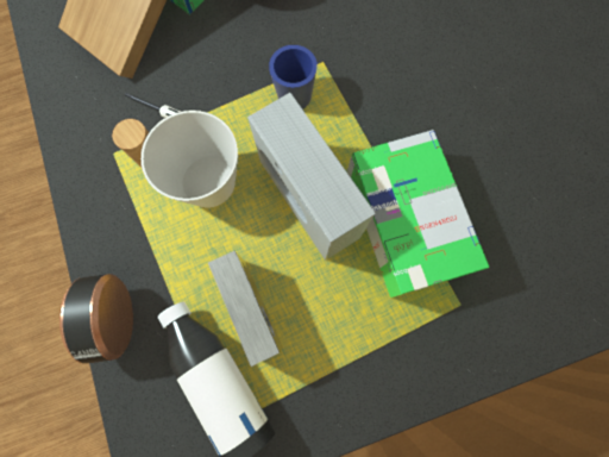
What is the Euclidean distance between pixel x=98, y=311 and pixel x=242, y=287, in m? 0.132 m.
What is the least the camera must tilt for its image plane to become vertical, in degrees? 77°.
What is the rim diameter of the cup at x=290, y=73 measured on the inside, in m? 0.043 m.
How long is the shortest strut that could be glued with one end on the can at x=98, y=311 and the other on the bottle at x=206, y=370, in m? 0.037 m.
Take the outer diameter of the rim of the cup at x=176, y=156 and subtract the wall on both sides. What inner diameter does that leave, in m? 0.092 m.
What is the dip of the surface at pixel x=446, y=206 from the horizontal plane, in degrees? 0°.
